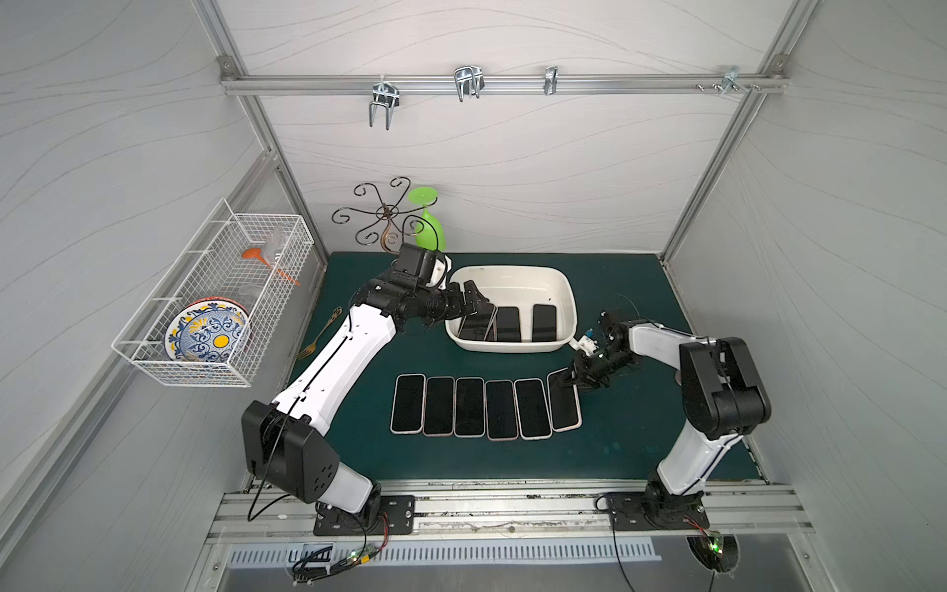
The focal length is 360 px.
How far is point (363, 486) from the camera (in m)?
0.634
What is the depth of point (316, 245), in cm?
119.2
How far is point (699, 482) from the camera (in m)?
0.625
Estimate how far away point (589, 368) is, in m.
0.835
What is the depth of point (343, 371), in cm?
47.0
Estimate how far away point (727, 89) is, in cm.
80.0
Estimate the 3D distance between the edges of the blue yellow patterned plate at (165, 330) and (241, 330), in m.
0.104
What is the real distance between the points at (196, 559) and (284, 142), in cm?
94.5
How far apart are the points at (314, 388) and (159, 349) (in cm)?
35.0
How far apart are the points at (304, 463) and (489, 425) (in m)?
0.519
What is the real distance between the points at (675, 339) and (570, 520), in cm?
44.0
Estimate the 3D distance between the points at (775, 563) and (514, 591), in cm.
51.5
